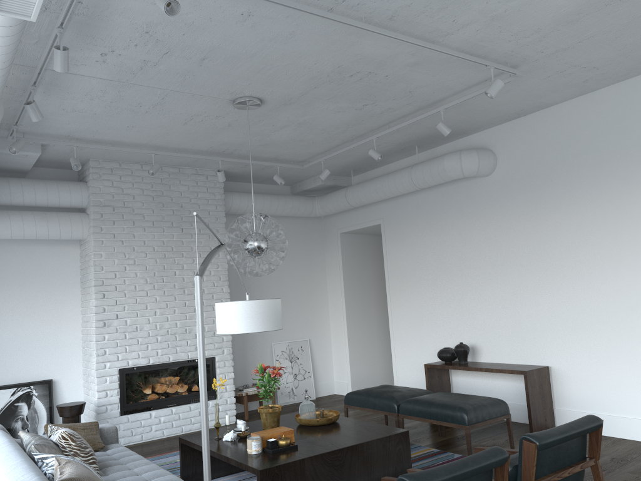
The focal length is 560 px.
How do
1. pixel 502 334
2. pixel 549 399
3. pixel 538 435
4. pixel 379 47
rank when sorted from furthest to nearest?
pixel 502 334, pixel 549 399, pixel 379 47, pixel 538 435

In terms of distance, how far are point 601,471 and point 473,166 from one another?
12.0 ft

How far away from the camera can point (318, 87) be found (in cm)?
471

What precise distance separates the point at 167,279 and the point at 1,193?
1966 millimetres

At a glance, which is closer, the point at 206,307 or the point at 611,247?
the point at 611,247

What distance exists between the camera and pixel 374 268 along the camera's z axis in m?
8.81

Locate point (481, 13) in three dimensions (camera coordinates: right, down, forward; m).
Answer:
(1.05, -1.49, 3.64)

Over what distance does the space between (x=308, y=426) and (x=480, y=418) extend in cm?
146

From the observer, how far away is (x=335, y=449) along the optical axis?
3.85m

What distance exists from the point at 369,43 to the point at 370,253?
5.13 meters

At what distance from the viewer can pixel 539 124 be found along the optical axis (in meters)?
5.74

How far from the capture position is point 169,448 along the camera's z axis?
589 cm

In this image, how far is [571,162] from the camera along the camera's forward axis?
5463 millimetres

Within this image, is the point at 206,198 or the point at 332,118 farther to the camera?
the point at 206,198

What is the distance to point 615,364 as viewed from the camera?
5104mm

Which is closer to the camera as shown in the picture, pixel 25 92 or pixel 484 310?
pixel 25 92

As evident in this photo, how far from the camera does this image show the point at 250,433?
4.53m

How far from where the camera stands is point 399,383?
742 centimetres

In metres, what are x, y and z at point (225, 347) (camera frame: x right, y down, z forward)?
(-1.20, 1.35, 6.95)

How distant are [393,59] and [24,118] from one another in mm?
3277

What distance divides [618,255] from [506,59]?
6.98 ft

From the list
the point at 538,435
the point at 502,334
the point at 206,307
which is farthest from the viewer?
the point at 206,307

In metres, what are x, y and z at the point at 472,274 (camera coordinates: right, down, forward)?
(1.76, 0.39, 6.44)
